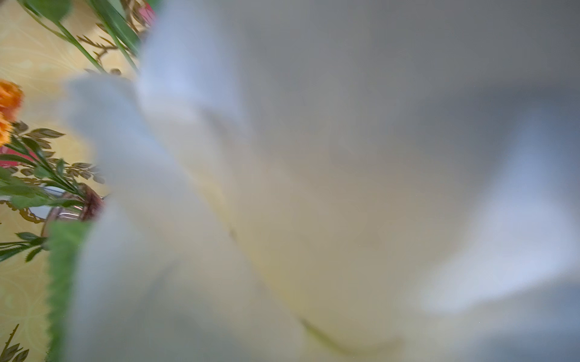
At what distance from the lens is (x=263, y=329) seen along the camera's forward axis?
112 millimetres

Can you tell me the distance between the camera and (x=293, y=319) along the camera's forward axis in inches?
4.52

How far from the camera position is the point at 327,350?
11.7cm

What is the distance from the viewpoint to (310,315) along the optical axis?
0.075 m
